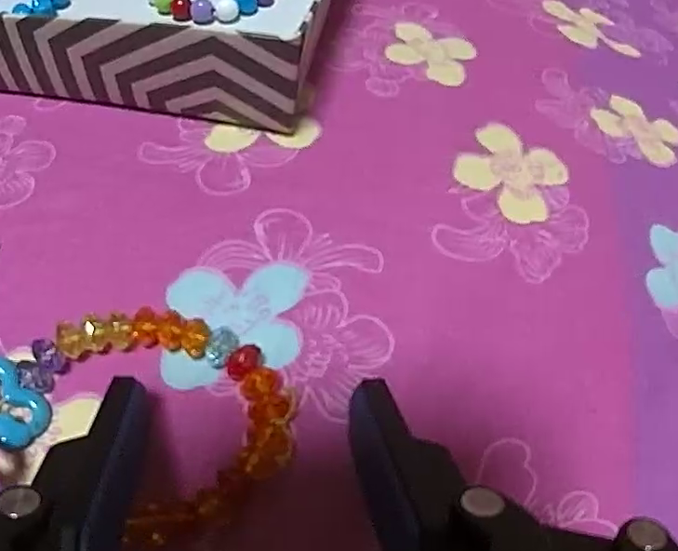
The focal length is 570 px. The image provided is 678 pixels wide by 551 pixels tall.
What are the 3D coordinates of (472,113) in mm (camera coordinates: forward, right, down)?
(192, 49, -56)

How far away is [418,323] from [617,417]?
61mm

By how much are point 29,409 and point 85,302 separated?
33mm

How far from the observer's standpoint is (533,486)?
0.408ft

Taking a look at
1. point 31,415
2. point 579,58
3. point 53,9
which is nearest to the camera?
point 31,415

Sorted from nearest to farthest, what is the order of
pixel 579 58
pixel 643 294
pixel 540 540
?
pixel 540 540, pixel 643 294, pixel 579 58

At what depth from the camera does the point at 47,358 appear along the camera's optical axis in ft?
0.398

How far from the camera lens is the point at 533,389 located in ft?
0.454

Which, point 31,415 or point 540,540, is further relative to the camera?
point 31,415

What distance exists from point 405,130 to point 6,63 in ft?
0.453

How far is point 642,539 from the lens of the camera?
7.2 centimetres

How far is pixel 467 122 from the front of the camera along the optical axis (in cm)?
18.8

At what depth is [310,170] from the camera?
169 mm

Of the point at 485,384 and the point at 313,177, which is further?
the point at 313,177

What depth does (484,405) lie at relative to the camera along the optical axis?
5.30 inches

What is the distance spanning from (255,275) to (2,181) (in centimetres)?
8.8

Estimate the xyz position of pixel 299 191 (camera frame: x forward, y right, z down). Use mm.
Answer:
(164, -11, -24)

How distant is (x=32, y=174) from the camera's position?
15.7 centimetres

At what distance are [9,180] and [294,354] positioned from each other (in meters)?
0.105

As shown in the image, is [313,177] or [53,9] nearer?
[313,177]

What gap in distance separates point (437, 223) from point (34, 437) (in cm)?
12.1

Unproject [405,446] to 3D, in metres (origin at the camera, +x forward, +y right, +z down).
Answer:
(0.094, 0.012, 0.029)

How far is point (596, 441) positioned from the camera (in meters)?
0.132
